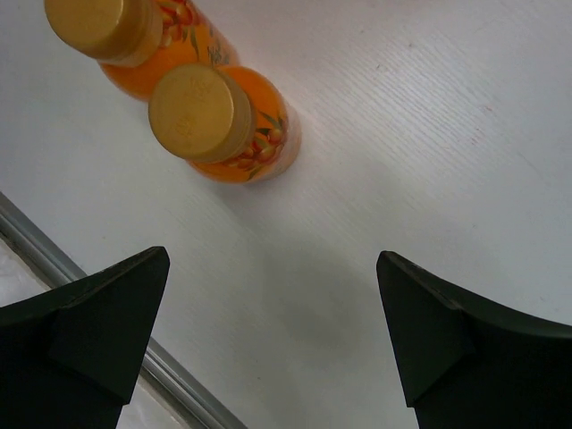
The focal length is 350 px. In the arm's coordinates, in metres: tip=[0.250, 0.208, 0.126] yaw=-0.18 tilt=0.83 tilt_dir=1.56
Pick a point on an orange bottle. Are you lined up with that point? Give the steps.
Orange bottle: at (138, 39)
Where the gripper would land, going straight down: (305, 232)
Gap right in the picture ≈ -0.062 m
Gap up in the picture ≈ 0.095 m
Picture right, in the arm's axes = (cos(yaw), sin(yaw)) = (cos(-0.18), sin(-0.18)) = (0.984, -0.179)
Picture up, in the arm's axes = (-sin(yaw), cos(yaw)) = (0.179, 0.984)
Move = gap right · picture right + gap up · picture up = -0.062 · (0.984, -0.179) + 0.095 · (0.179, 0.984) = (-0.044, 0.105) m
Target = tip + move = (0.250, 0.208) + (-0.044, 0.105) = (0.206, 0.313) m
Distance to move = √((-0.044)² + 0.105²) = 0.114 m
Lined up (within 0.02 m)? 0.114 ≥ 0.02, so no
